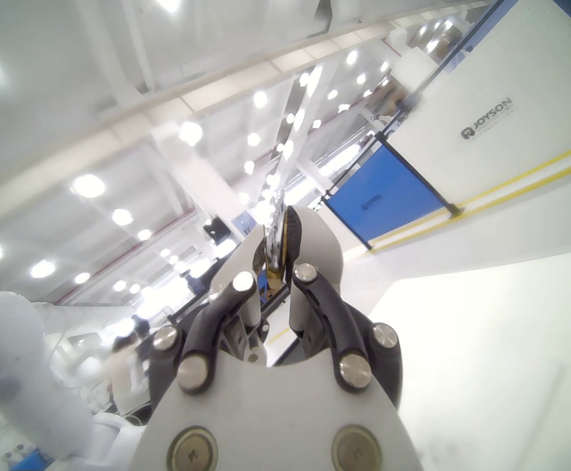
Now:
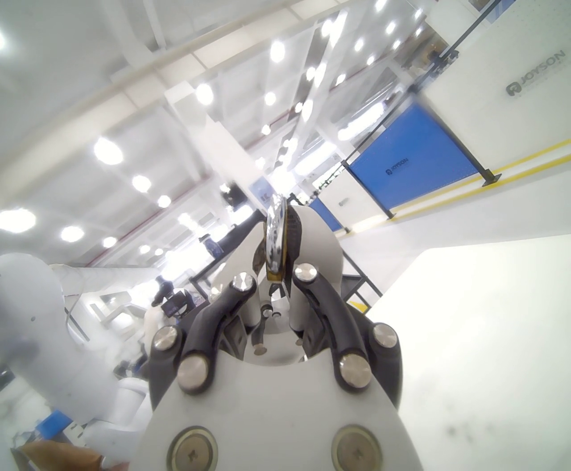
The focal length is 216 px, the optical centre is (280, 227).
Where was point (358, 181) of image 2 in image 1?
[337, 215]
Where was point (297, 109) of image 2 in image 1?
[279, 149]
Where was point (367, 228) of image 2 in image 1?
[348, 260]
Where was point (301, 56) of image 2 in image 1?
[281, 103]
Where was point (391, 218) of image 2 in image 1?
[369, 250]
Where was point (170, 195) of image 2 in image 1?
[151, 228]
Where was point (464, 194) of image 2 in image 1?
[434, 226]
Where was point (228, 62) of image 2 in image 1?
[214, 106]
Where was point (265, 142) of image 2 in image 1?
[248, 178]
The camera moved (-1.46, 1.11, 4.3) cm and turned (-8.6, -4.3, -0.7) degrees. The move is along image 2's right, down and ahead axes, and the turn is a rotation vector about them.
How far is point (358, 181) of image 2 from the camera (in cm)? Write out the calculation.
Match in image 1: (337, 215)
Lens distortion: small
Without the rotation = (337, 215) rotated by (8.6, 4.3, 0.7) degrees = (356, 182)
Parallax in x = 356 - 358 = -2 px, too small to triangulate
Depth by eye: about 329.1 cm
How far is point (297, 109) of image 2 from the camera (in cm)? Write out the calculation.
Match in image 1: (279, 149)
Lens distortion: small
Without the rotation = (279, 149) rotated by (8.6, 4.3, 0.7) degrees = (297, 110)
Parallax in y = 110 - 109 = 1 px, too small to triangulate
Depth by eye: about 552.0 cm
